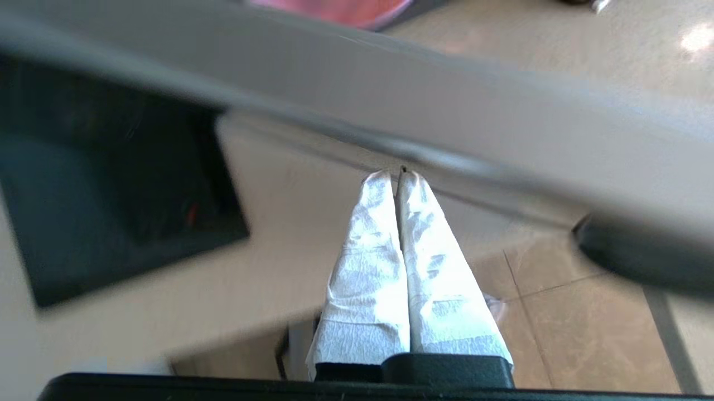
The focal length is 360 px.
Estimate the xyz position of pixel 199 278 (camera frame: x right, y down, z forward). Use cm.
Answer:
(-18.8, 9.1, 42.4)

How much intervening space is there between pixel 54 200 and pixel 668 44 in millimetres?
704

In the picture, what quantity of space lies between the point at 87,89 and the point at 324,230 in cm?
34.6

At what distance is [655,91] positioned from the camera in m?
0.342

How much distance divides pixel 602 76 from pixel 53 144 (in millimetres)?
634

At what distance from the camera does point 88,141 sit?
442 mm

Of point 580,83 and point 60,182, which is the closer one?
point 580,83

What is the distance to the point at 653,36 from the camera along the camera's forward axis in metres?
0.340

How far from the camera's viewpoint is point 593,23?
34.8 cm

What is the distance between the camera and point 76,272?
44.9 centimetres

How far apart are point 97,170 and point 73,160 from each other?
0.122 feet

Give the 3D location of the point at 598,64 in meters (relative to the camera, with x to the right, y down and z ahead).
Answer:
(0.234, -0.134, 0.349)

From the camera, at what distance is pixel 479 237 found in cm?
37.1

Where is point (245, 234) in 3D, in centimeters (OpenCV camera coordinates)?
(-13.0, 3.8, 41.1)

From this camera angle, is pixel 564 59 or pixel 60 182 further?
pixel 60 182

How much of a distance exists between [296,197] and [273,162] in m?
0.048

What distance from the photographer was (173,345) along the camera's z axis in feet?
1.417

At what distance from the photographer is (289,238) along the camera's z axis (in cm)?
40.6

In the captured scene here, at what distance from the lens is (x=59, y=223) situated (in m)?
0.450

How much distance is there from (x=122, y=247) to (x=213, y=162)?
0.524 feet
